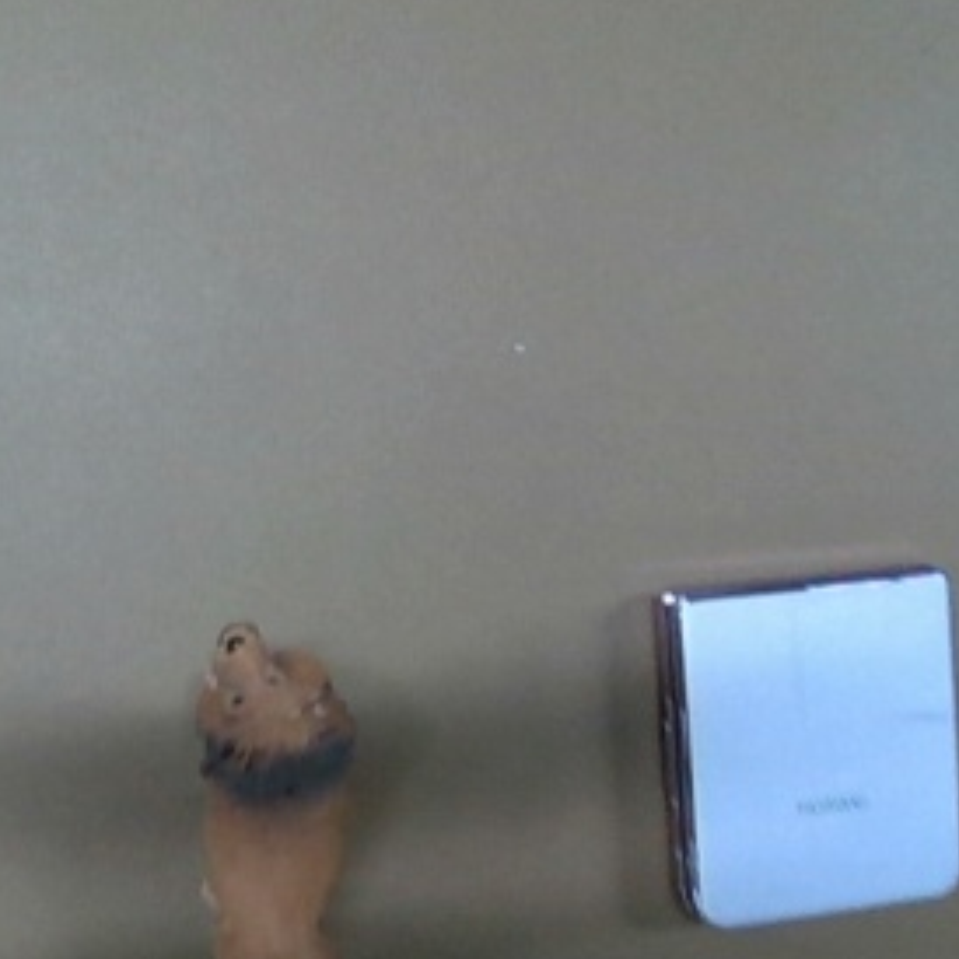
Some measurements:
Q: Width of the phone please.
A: 7.7 centimeters
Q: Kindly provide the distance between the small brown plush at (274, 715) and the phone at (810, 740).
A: 14.3 centimeters
